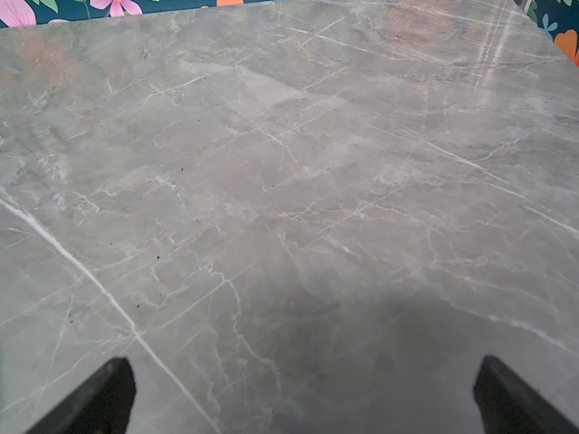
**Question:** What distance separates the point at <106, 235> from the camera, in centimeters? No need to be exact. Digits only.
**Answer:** 21

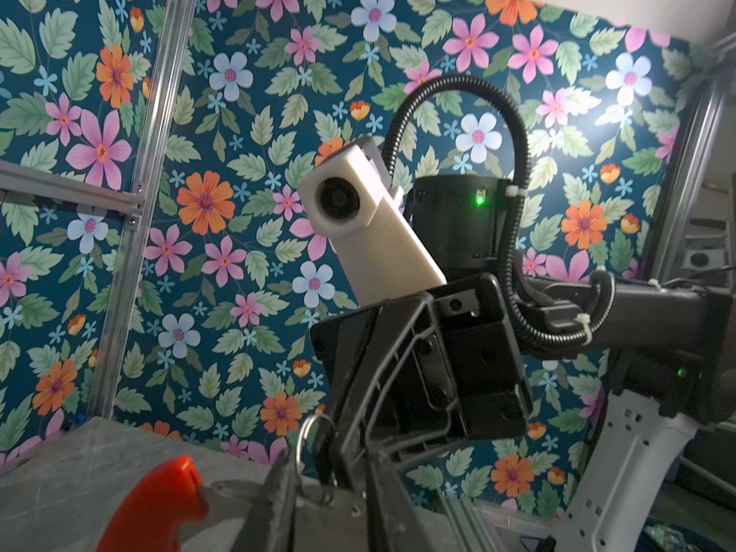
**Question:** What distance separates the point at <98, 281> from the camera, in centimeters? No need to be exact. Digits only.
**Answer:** 57

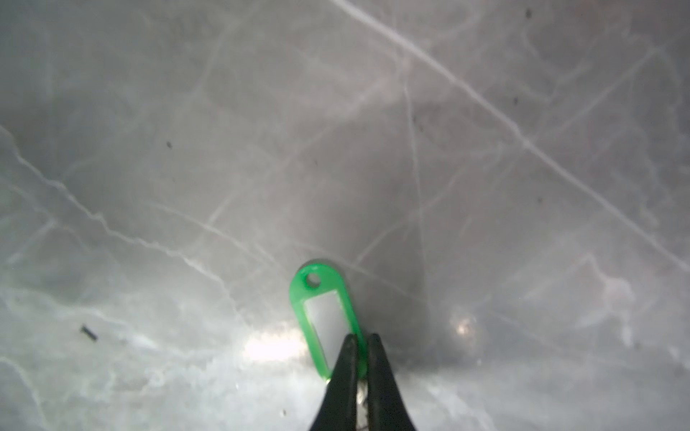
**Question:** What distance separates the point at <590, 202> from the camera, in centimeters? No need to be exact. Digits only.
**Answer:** 9

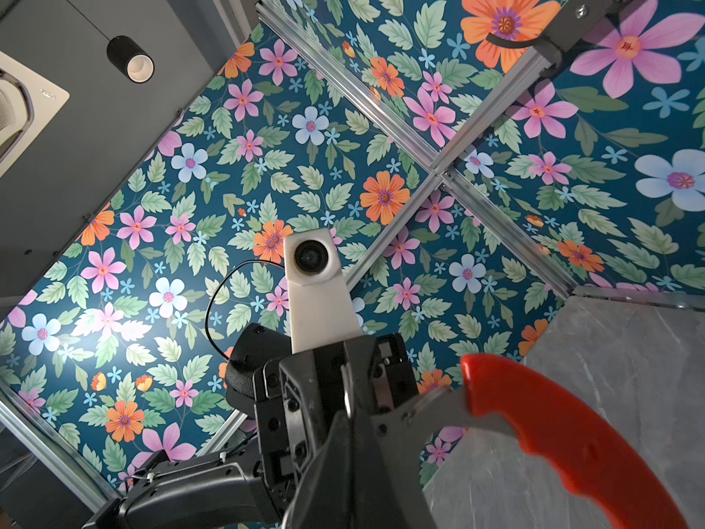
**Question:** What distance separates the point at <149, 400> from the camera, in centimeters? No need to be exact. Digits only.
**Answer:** 70

